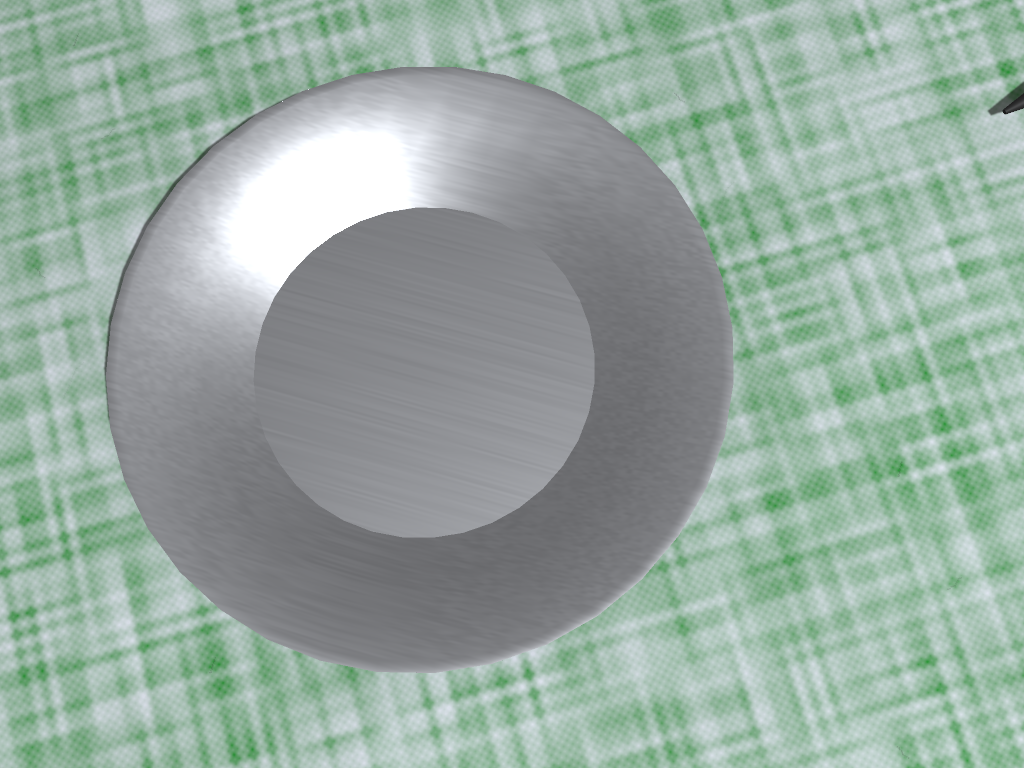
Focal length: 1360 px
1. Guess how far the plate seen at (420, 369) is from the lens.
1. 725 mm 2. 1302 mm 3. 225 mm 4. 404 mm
4
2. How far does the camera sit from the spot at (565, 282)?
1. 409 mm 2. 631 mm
1
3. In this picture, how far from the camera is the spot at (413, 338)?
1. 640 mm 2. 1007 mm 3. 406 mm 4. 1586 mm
3
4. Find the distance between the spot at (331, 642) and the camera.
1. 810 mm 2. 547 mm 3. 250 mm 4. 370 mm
4
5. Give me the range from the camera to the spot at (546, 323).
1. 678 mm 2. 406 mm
2
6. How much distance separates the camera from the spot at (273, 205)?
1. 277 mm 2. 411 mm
2
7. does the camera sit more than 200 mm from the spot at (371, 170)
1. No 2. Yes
2
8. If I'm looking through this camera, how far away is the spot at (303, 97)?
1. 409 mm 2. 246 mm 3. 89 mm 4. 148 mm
1
